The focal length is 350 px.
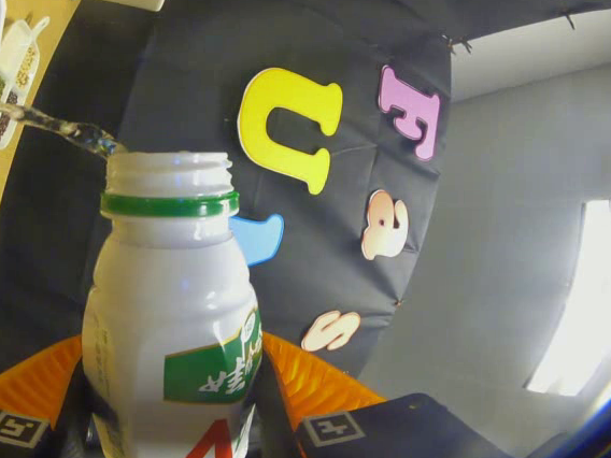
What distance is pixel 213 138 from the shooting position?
0.764 metres

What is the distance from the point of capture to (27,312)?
0.563m

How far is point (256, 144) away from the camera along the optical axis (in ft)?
2.729

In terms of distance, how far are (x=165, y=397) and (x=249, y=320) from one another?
1.40 inches

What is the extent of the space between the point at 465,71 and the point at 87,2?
5.298 feet

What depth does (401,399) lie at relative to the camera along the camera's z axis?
0.289 ft

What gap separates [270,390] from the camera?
10.3 cm

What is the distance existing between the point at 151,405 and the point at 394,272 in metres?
1.172

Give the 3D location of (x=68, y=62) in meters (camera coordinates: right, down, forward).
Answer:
(-0.474, -0.409, 0.541)

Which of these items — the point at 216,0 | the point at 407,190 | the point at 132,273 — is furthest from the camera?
the point at 407,190

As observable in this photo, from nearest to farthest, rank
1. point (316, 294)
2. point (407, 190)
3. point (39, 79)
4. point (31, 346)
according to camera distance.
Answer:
point (39, 79)
point (31, 346)
point (316, 294)
point (407, 190)

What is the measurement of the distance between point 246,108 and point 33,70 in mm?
549

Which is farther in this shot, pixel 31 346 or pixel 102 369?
pixel 31 346

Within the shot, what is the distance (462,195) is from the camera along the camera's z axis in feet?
4.903

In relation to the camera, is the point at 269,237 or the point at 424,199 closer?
the point at 269,237

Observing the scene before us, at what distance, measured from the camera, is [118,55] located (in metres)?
0.604

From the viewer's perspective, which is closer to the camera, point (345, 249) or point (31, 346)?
point (31, 346)

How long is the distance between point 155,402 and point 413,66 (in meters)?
1.406

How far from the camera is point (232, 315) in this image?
9.3cm

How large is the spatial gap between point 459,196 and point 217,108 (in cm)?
117.8

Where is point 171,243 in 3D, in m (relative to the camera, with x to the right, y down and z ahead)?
(-0.033, 0.005, 0.084)

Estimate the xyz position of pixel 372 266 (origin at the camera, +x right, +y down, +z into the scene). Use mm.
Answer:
(222, 136, 1125)

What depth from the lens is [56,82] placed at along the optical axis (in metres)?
0.534
